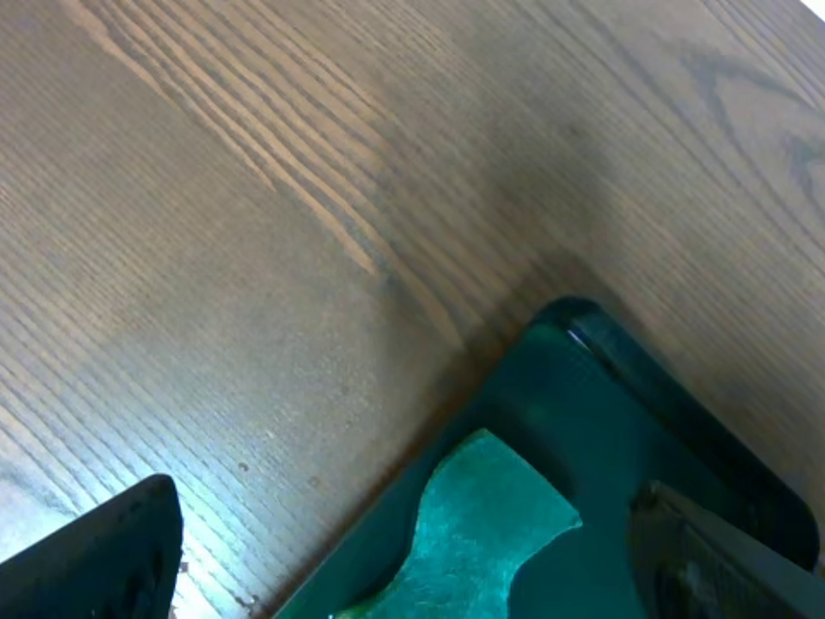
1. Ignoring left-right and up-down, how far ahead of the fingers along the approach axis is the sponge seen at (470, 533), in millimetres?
118
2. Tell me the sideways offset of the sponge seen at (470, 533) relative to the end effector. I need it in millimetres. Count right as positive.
31
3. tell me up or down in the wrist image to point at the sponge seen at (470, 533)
down
